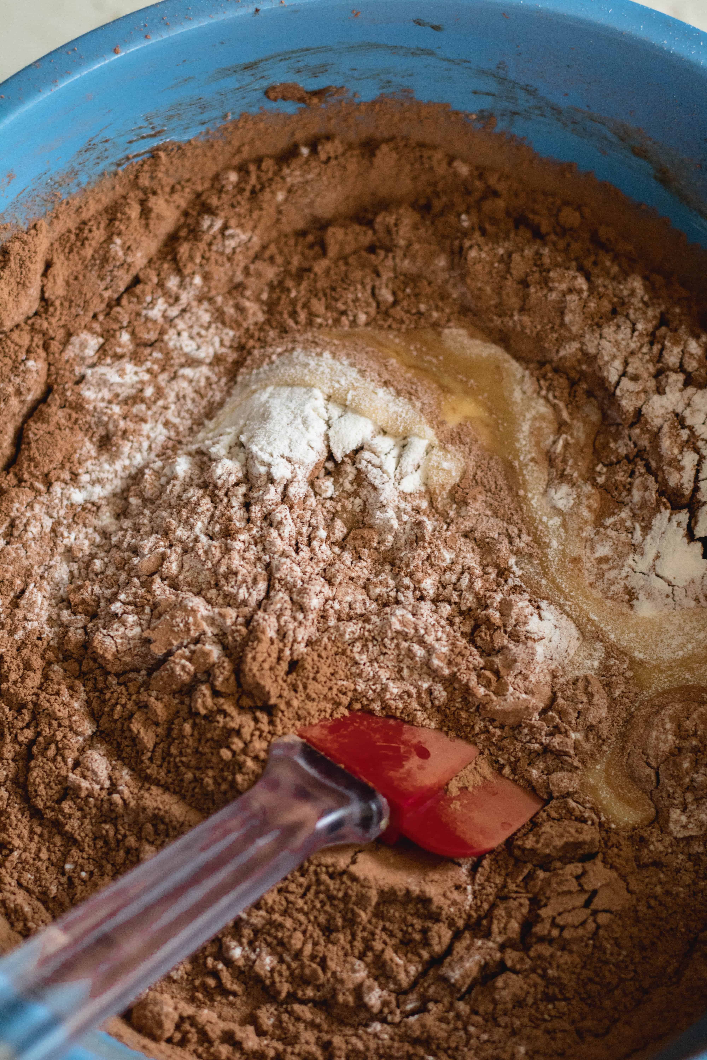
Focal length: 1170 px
Is the point at column 468, row 137 nearer the camera than the red silicone spatula at column 424, row 783, or is it the reverse?
the red silicone spatula at column 424, row 783

Need depth of the point at column 338, row 313 from the camera. Answer in cm. A rough figure will do.
36 centimeters

Say the depth of the point at column 270, row 721. Answer in cm. A rough figure will do.
30 centimeters

